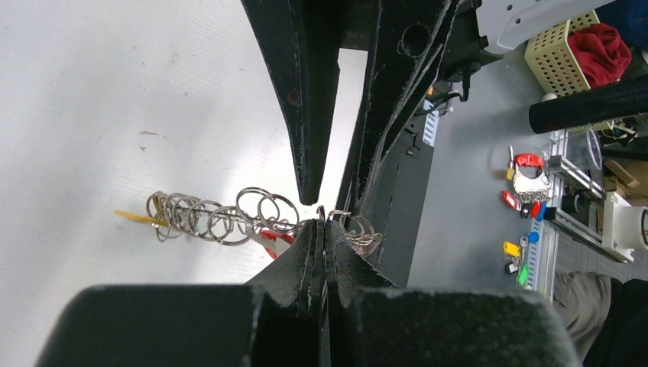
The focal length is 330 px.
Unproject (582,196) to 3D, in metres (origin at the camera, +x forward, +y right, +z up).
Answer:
(0.819, 0.636, -0.026)

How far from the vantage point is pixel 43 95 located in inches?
11.28

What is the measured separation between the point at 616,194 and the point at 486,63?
0.712m

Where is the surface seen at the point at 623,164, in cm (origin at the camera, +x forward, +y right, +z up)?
(257.4, 231.8, 17.5)

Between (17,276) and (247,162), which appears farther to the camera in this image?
(247,162)

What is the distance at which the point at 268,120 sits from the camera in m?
0.398

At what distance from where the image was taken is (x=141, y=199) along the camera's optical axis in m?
0.321

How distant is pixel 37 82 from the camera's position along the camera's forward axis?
28.5 cm

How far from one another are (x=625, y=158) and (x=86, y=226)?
11.088ft

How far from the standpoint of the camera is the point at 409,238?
507 millimetres

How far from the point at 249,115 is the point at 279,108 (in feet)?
0.129

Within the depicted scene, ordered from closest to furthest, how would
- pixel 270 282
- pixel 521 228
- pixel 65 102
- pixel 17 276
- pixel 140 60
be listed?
pixel 270 282, pixel 17 276, pixel 65 102, pixel 140 60, pixel 521 228

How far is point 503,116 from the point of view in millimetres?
669

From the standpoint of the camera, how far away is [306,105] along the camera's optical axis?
0.123 meters

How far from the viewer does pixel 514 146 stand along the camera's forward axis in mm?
682

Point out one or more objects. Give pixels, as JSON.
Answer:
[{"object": "keyring", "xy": [222, 221]}, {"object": "red key", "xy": [273, 241]}]

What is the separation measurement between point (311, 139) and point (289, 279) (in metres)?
0.067

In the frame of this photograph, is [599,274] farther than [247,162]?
Yes
